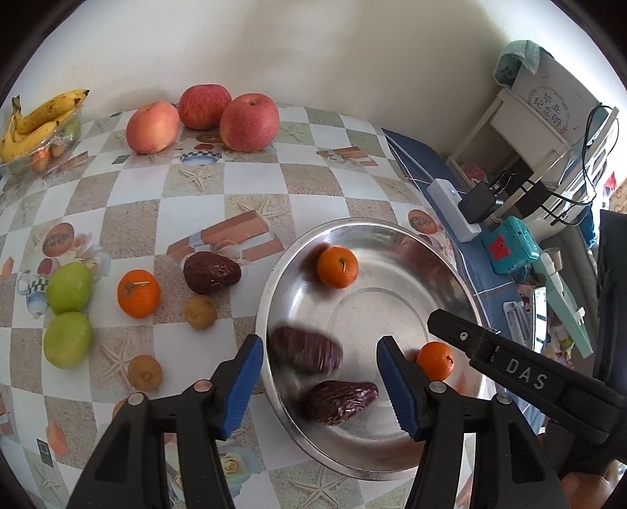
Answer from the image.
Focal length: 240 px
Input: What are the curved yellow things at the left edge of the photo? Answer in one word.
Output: Bananas
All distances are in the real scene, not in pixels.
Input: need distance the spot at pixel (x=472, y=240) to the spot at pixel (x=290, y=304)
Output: My estimate is 33.6 centimeters.
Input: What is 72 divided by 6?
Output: 72 divided by 6 is 12.
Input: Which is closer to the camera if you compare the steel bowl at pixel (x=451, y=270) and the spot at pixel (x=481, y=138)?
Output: That's the steel bowl at pixel (x=451, y=270).
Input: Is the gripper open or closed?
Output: It is open.
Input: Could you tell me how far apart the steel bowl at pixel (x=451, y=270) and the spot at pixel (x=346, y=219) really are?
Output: Around 12.9 centimeters.
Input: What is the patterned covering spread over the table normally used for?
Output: It is used to protect and decorate a table.
